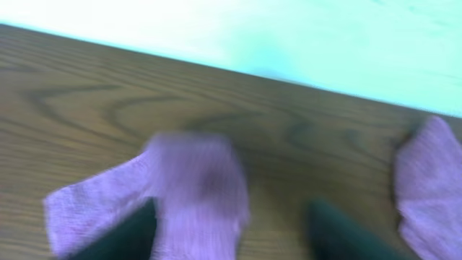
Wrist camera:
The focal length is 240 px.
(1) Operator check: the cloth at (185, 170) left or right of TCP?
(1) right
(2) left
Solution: (2)
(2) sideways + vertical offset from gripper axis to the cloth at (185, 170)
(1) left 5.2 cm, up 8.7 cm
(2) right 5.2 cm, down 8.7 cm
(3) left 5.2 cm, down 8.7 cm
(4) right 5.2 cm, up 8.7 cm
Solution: (3)
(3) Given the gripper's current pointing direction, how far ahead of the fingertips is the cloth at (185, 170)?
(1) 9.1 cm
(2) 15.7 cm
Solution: (2)
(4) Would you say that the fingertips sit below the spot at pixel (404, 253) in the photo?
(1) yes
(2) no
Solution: (2)
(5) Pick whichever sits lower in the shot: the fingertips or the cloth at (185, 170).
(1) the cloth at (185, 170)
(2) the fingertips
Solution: (2)
